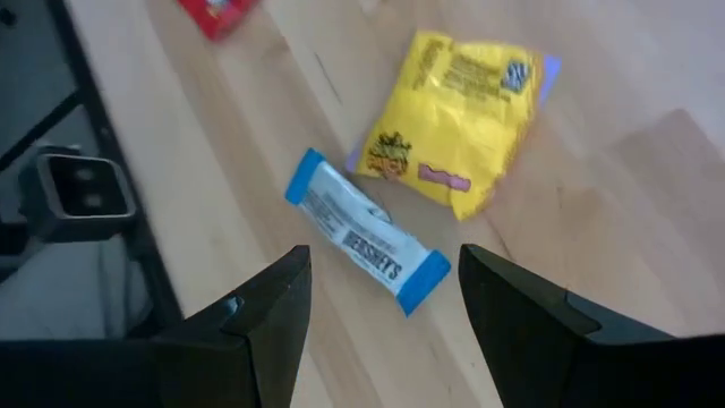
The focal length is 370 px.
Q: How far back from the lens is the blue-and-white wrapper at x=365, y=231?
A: 17.2 cm.
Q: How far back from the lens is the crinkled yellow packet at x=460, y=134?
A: 14.6 cm.
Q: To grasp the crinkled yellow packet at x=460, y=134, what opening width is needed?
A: 5.8 cm.
